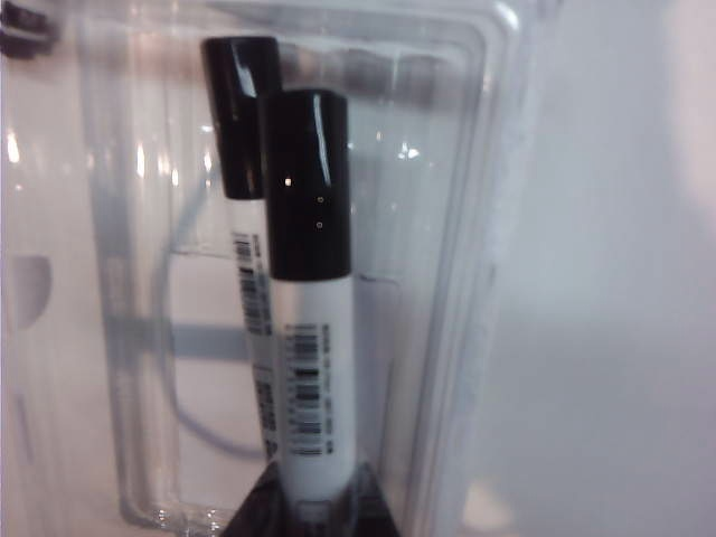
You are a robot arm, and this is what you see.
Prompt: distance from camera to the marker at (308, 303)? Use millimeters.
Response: approximately 80 mm

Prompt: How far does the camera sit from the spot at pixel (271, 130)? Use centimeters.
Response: approximately 8.2 cm

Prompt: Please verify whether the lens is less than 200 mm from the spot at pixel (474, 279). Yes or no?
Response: yes

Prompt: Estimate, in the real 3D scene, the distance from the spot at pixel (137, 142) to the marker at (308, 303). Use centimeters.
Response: approximately 7.2 cm

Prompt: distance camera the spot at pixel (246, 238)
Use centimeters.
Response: approximately 9.7 cm

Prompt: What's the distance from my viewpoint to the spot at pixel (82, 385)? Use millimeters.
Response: approximately 152 mm

